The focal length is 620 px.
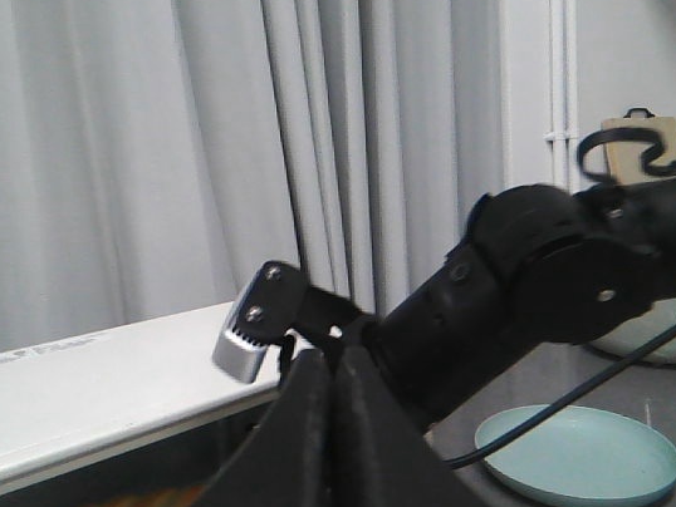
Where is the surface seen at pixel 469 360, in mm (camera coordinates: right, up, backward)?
(58, -48, -280)

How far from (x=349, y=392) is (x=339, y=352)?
0.700 ft

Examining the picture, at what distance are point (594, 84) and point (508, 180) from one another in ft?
0.970

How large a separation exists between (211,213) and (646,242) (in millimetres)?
530

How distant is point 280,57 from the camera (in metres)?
0.747

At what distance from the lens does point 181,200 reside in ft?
2.263

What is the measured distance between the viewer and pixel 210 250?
2.332 ft

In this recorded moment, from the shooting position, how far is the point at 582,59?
1.125 m

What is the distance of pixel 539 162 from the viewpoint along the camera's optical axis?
1.093m

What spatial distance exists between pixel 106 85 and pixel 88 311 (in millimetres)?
242

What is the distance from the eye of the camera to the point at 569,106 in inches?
43.46

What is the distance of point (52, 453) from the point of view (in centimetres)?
32.2

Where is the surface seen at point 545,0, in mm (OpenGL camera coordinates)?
(358, 436, -1055)

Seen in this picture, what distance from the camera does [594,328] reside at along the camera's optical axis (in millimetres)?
265

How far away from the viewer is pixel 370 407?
9.0 cm

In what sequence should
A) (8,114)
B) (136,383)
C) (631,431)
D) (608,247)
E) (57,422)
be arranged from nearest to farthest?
(608,247) < (57,422) < (136,383) < (8,114) < (631,431)

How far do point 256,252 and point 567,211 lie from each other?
1.825 feet

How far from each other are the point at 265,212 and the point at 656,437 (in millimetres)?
504

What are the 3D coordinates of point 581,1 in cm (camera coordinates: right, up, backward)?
(43.7, 45.3, -110.3)

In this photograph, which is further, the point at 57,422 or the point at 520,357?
the point at 57,422

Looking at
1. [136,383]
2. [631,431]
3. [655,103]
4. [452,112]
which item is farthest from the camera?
[655,103]

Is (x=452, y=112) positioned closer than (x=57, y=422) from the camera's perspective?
No

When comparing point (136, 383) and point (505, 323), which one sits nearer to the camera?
point (505, 323)
